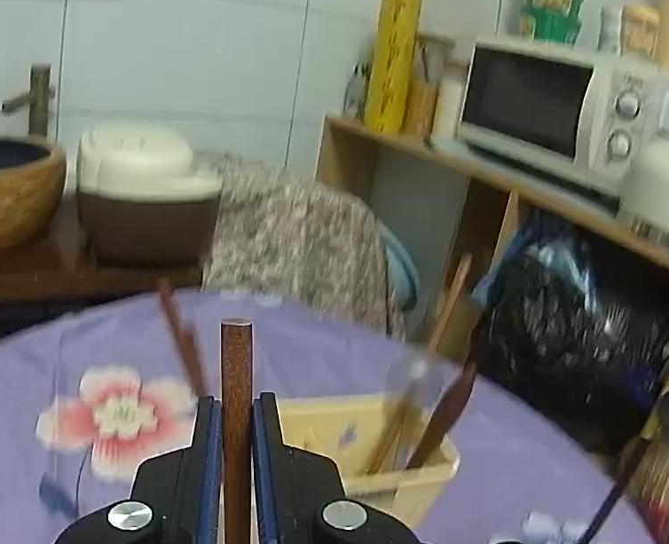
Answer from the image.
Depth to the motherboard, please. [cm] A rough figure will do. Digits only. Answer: not found
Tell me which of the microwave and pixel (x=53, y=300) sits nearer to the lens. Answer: pixel (x=53, y=300)
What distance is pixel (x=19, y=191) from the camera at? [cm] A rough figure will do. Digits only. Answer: 71
